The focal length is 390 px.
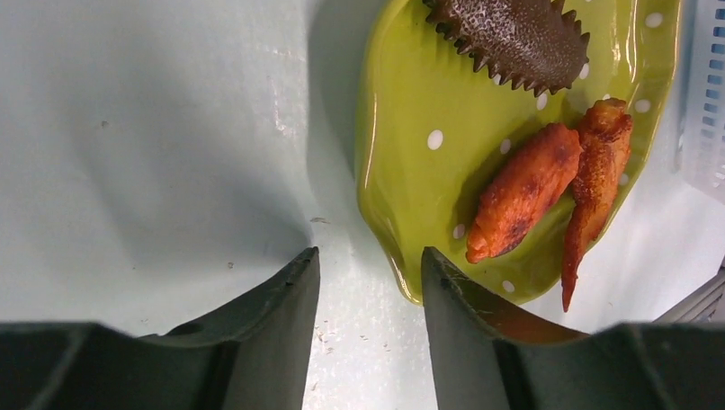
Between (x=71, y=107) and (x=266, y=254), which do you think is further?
(x=266, y=254)

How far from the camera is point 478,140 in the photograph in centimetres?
16.5

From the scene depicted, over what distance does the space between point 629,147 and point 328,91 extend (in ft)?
0.545

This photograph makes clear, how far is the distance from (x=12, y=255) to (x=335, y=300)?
10.5 centimetres

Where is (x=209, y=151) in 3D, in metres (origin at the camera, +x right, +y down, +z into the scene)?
(-0.046, -0.016, 0.118)

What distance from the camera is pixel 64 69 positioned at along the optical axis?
95 mm

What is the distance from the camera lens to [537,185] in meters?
0.166

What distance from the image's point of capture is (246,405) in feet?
0.257

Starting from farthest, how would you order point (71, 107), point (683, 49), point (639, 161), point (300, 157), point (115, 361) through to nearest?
point (683, 49) → point (639, 161) → point (300, 157) → point (71, 107) → point (115, 361)

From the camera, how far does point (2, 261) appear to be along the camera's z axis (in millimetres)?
102

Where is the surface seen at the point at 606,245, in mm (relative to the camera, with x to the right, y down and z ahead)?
(186, 31, 287)

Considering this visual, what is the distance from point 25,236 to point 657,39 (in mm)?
272

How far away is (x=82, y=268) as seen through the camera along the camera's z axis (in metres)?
0.111

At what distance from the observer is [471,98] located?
155 mm

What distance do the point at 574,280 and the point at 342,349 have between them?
126 millimetres

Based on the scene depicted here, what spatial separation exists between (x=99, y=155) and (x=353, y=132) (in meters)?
0.078

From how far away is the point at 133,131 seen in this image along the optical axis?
10.7 centimetres

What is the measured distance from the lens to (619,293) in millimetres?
338

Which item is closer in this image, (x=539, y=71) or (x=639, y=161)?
(x=539, y=71)

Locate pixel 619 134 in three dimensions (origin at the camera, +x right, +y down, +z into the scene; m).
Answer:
(0.122, -0.034, 0.179)

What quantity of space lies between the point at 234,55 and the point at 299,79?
0.069 feet

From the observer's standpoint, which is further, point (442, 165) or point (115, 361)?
point (442, 165)

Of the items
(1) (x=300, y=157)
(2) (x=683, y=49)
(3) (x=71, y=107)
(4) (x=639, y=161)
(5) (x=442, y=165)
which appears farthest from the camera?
(2) (x=683, y=49)
